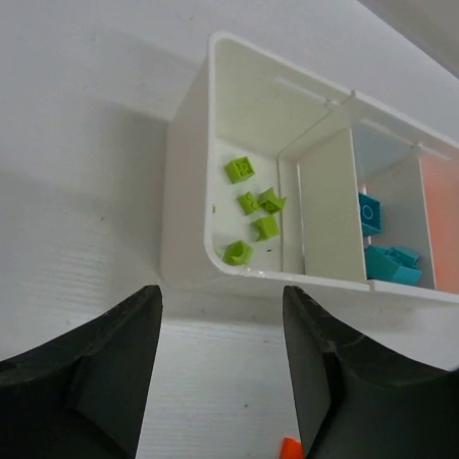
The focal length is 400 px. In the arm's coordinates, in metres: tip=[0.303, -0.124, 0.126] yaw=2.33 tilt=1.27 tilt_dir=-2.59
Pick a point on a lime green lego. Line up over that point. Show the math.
Lime green lego: at (239, 168)
Spot straight below the gripper: (129, 330)
Gap right in the image ~ 0.072 m
Gap up in the image ~ 0.127 m
Image right, in the arm's axes = (cos(yaw), sin(yaw)) = (cos(2.33), sin(2.33)) = (-0.688, 0.725)
Image up, in the arm's axes = (-sin(yaw), cos(yaw)) = (-0.725, -0.688)
Move = gap right * image right + gap up * image up = 0.072 * (-0.688, 0.725) + 0.127 * (-0.725, -0.688) = (-0.142, -0.035) m
Goal = tip + move = (0.303, -0.124) + (-0.142, -0.035) = (0.161, -0.159) m
Length of the move = sqrt((-0.142)**2 + (-0.035)**2) = 0.146 m
Lined up before moving (within 0.02 m)? 0.146 >= 0.02, so no
